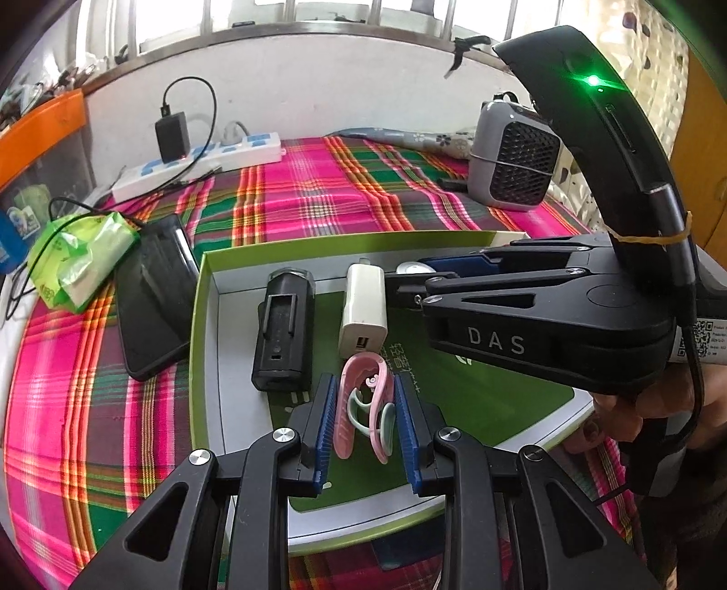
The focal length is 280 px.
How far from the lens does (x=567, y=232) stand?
0.991 ft

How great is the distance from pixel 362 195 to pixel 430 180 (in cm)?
11.8

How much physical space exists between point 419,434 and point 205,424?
82mm

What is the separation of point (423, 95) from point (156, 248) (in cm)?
49.2

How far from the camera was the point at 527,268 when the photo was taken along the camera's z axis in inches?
5.12

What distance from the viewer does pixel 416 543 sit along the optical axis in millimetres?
94

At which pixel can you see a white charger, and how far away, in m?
[364, 308], 0.127 m

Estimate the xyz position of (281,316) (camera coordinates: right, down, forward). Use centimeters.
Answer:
(-3.9, 0.4, 13.2)

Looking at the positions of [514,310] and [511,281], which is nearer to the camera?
[514,310]

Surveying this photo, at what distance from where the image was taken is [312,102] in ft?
1.22

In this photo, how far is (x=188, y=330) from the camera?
0.15 meters

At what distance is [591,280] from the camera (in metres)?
0.07

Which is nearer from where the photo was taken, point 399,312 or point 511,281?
point 511,281

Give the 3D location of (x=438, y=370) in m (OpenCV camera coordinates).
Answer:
(0.042, 0.034, 0.149)

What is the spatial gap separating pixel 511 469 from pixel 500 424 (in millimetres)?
79

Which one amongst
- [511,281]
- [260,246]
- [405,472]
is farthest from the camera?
[260,246]

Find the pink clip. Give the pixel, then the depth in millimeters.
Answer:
[364,405], 114 millimeters

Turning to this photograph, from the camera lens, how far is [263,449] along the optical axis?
0.07 meters

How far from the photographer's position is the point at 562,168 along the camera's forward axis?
460mm

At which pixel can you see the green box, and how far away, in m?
(206, 291), 0.132 m
